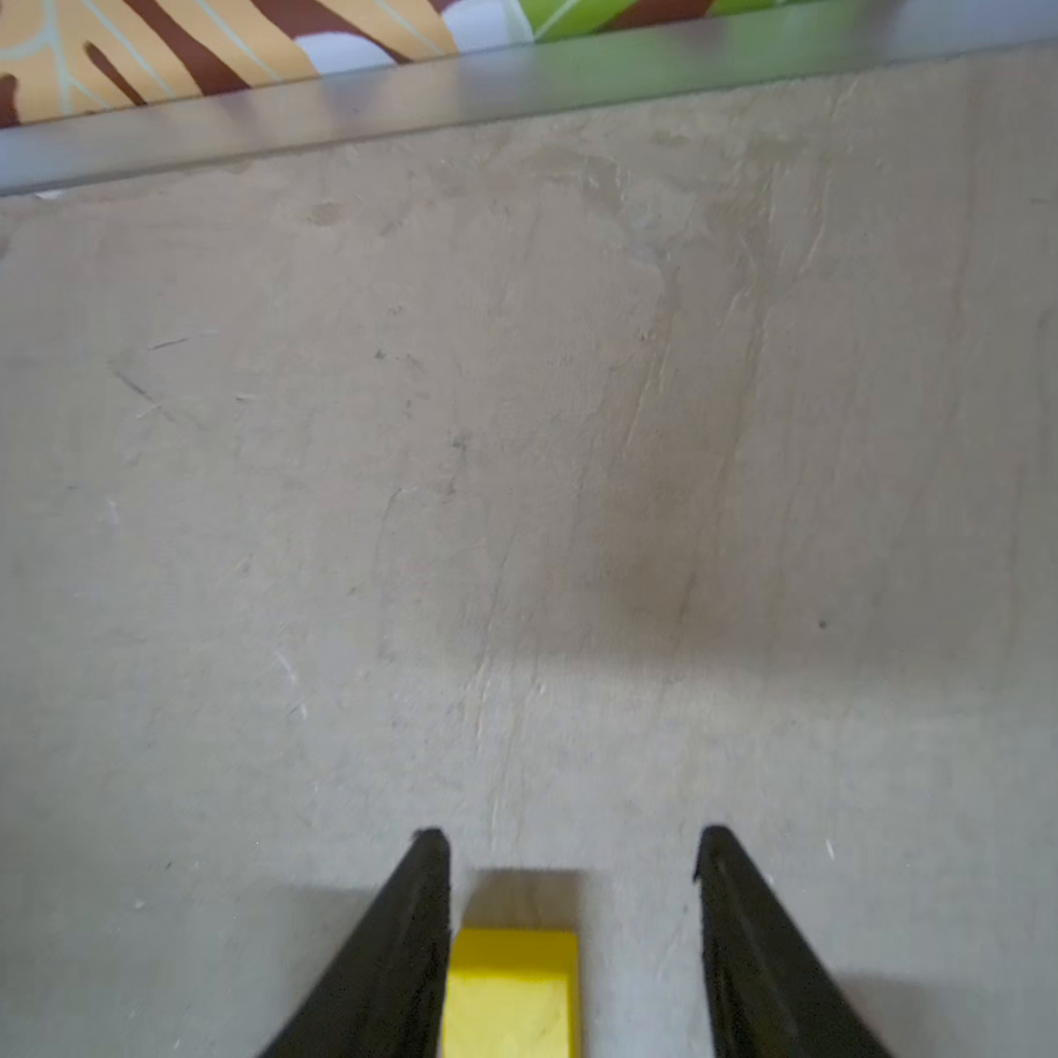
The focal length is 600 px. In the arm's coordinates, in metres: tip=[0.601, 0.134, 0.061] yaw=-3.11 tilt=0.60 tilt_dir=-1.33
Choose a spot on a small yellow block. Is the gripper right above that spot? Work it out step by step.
Small yellow block: pixel (510, 1011)
Where the gripper would land: (591, 778)
Offset right in the image ≈ -0.015 m
Offset up in the image ≈ -0.041 m
Image right, in the arm's axes = (cos(yaw), sin(yaw)) = (cos(-3.11), sin(-3.11)) = (-1.000, -0.032)
Image up, in the arm's axes = (-sin(yaw), cos(yaw)) = (0.032, -1.000)
Move = offset right × image right + offset up × image up = -0.015 × (-1.000, -0.032) + (-0.041) × (0.032, -1.000) = (0.014, 0.041) m
New position = tip + move = (0.601, 0.134) + (0.014, 0.041) = (0.615, 0.175) m
Length of the move = √(0.014² + 0.041²) = 0.043 m
Lined up (within 0.02 m)? 0.043 ≥ 0.02, so no
